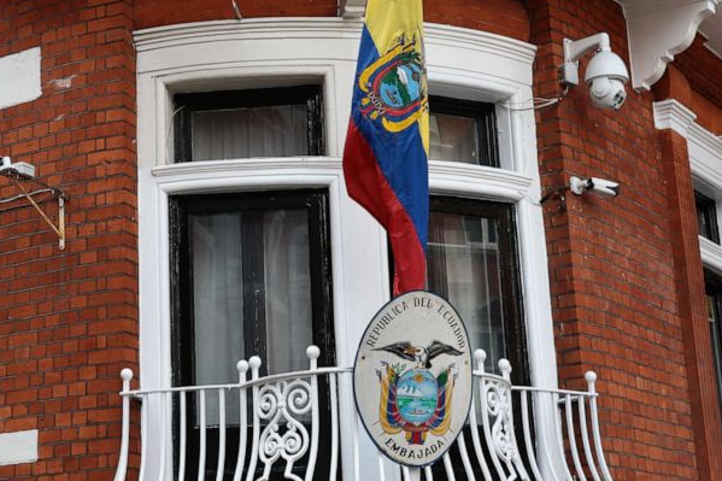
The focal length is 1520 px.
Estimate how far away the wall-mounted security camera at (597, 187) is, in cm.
864.8
